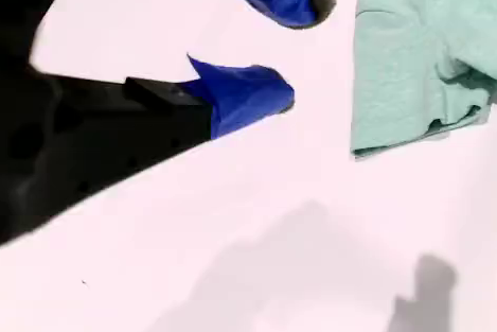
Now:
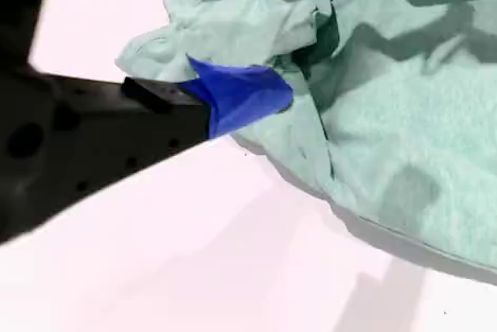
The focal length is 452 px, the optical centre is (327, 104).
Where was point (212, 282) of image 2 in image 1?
[417, 242]
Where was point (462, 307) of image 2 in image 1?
out of view
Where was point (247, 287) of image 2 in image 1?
[465, 254]
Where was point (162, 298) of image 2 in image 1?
[357, 251]
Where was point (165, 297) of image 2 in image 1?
[361, 250]
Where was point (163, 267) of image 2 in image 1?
[353, 219]
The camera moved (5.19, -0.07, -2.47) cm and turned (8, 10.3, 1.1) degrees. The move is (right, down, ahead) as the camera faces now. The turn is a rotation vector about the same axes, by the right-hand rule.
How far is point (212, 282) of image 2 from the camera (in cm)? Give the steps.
Same point in image 1: (417, 242)
Lens distortion: too large to triangulate
Estimated depth ≈ 19.1 cm
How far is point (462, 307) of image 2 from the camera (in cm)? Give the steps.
Same point in image 1: out of view, so can't triangulate
Estimated depth ≈ 13.9 cm
